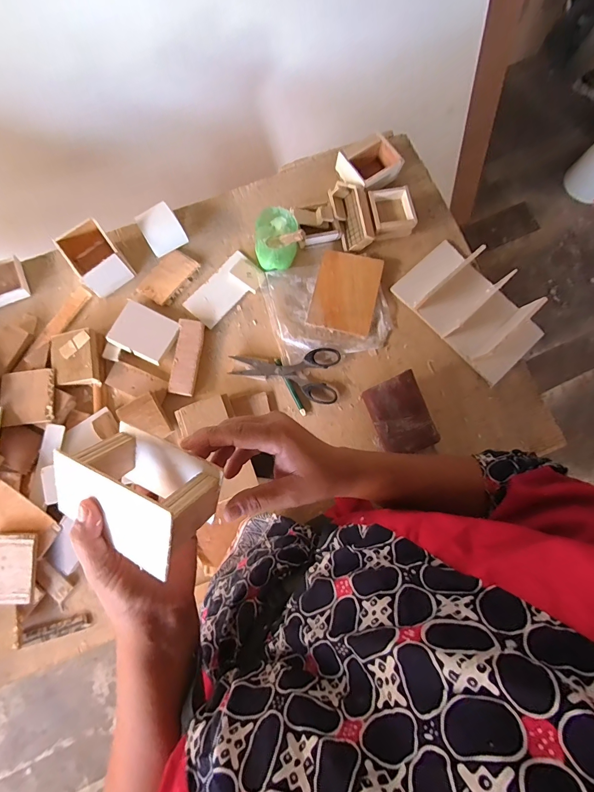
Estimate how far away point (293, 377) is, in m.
0.501
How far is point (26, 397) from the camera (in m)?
0.479
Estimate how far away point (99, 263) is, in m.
0.475
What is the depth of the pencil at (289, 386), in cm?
50.5
